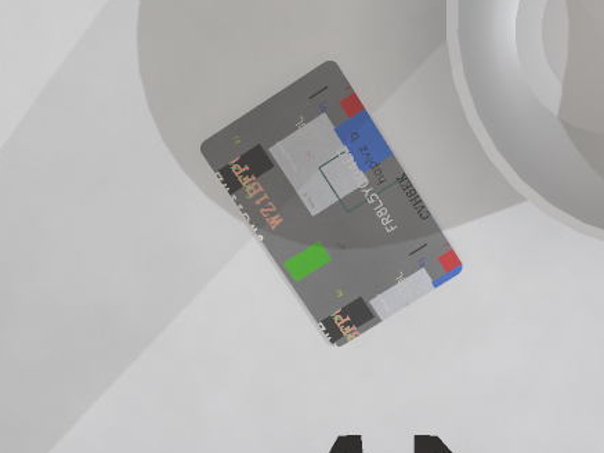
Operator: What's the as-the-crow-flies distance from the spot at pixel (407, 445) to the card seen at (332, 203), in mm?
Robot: 95
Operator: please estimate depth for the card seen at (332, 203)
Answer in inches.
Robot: 8.2
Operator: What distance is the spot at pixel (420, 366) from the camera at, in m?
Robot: 0.221
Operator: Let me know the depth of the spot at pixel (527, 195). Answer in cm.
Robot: 16.3
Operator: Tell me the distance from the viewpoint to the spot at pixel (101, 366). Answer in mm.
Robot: 224
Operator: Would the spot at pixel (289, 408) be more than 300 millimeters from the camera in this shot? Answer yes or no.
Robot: No
